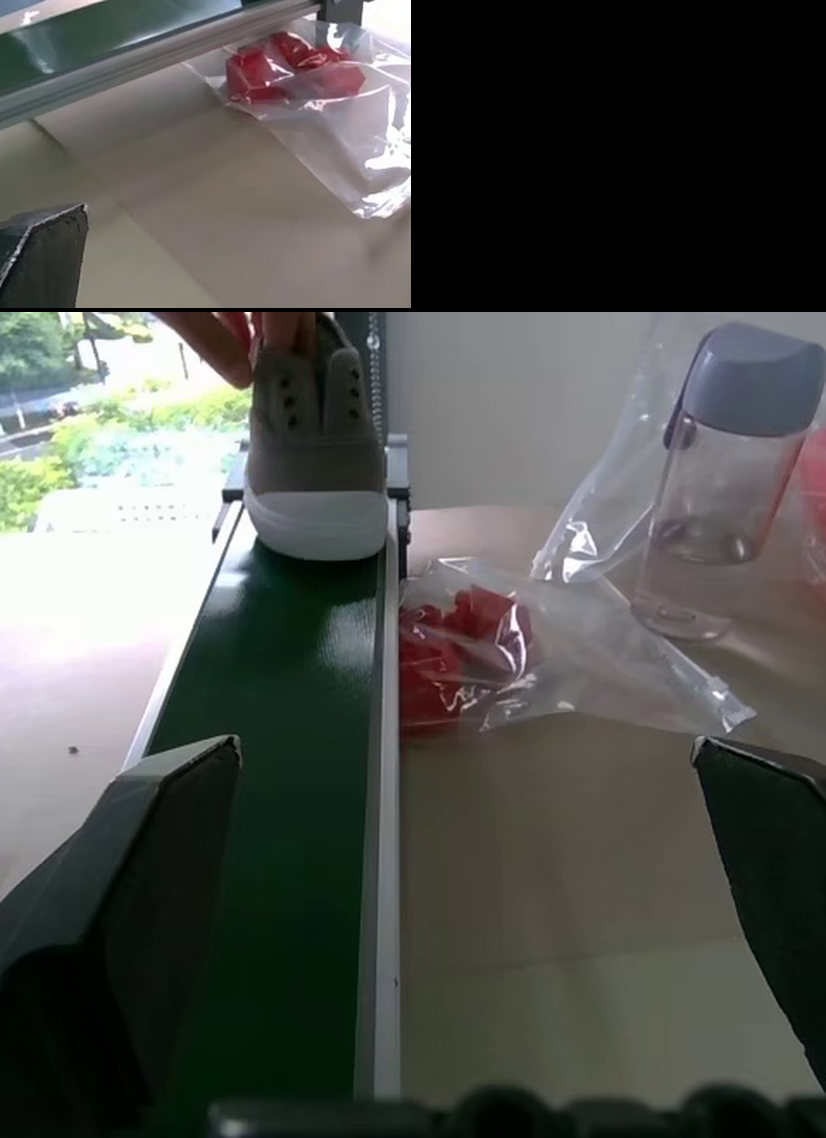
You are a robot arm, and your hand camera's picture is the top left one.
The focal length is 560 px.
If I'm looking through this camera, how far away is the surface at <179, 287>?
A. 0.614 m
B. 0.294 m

B. 0.294 m

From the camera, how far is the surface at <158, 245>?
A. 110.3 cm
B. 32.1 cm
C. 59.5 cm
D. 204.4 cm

B. 32.1 cm

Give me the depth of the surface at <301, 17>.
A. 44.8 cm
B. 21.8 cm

A. 44.8 cm

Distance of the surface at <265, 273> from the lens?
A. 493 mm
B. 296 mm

B. 296 mm

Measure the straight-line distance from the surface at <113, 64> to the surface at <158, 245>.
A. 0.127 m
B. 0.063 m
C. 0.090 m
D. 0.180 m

A. 0.127 m

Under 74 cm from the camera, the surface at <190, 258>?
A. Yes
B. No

A. Yes

